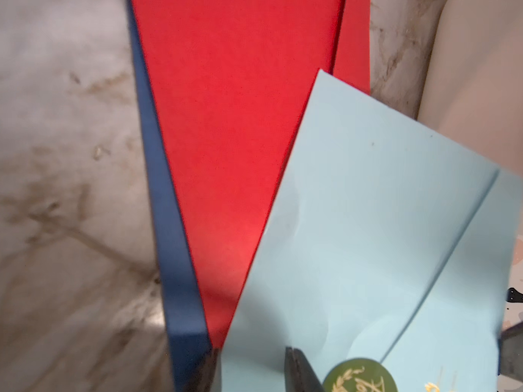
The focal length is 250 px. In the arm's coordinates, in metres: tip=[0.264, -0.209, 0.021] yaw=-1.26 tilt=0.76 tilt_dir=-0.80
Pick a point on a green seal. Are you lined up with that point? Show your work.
Green seal: pixel (360, 386)
Spot straight below the gripper: (254, 360)
Offset right in the image ≈ 0.027 m
Offset up in the image ≈ -0.007 m
Image right, in the arm's axes = (cos(yaw), sin(yaw)) = (cos(-1.26), sin(-1.26)) = (0.306, -0.952)
Image up, in the arm's axes = (-sin(yaw), cos(yaw)) = (0.952, 0.306)
Move = offset right · image right + offset up · image up = 0.027 · (0.306, -0.952) + (-0.007) · (0.952, 0.306) = (0.002, -0.028) m
Target = tip + move = (0.264, -0.209) + (0.002, -0.028) = (0.266, -0.237) m
Length of the move = √(0.002² + (-0.028)²) = 0.028 m
Lined up (within 0.02 m)? 0.028 ≥ 0.02, so no
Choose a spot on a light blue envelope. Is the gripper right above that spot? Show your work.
Light blue envelope: pixel (393, 217)
Spot straight below the gripper: (254, 360)
Offset right in the image ≈ 0.048 m
Offset up in the image ≈ 0.050 m
Image right, in the arm's axes = (cos(yaw), sin(yaw)) = (cos(-1.26), sin(-1.26)) = (0.306, -0.952)
Image up, in the arm's axes = (-sin(yaw), cos(yaw)) = (0.952, 0.306)
Move = offset right · image right + offset up · image up = 0.048 · (0.306, -0.952) + 0.050 · (0.952, 0.306) = (0.062, -0.030) m
Target = tip + move = (0.264, -0.209) + (0.062, -0.030) = (0.326, -0.239) m
Length of the move = √(0.062² + (-0.030)²) = 0.069 m
Lined up (within 0.02 m)? 0.069 ≥ 0.02, so no
